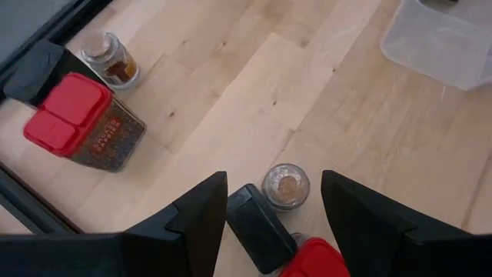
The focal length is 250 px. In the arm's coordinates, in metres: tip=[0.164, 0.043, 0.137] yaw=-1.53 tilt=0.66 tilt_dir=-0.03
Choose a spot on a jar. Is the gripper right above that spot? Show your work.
Jar: pixel (286, 187)
Spot straight below the gripper: (258, 198)
Error right in the picture ≈ 0.025 m
Error up in the picture ≈ 0.011 m
Picture right, in the arm's axes = (cos(yaw), sin(yaw)) = (cos(-1.53), sin(-1.53)) = (0.041, -0.999)
Picture up, in the arm's axes = (-sin(yaw), cos(yaw)) = (0.999, 0.041)
Move = error right × picture right + error up × picture up = 0.025 × (0.041, -0.999) + 0.011 × (0.999, 0.041) = (0.012, -0.025) m
New position = tip + move = (0.164, 0.043) + (0.012, -0.025) = (0.176, 0.018) m
Distance to move = √(0.012² + (-0.025)²) = 0.028 m
Lined up (within 0.02 m)? 0.028 ≥ 0.02, so no
